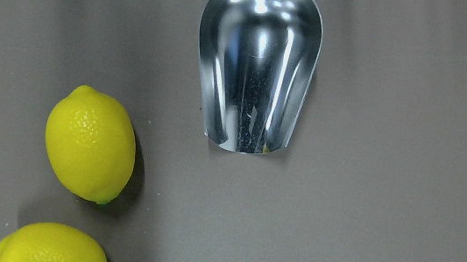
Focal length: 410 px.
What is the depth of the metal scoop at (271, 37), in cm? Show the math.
True size ≈ 9.6 cm
Opposite edges: (200, 37), (321, 37)
Apparent size = 321 − 200 = 121 px
Distance = focal length × true size ÷ apparent size = 410 × 9.6 ÷ 121 = 32.5 cm
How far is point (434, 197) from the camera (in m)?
0.369
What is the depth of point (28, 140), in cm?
35.7
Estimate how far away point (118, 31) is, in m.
0.356
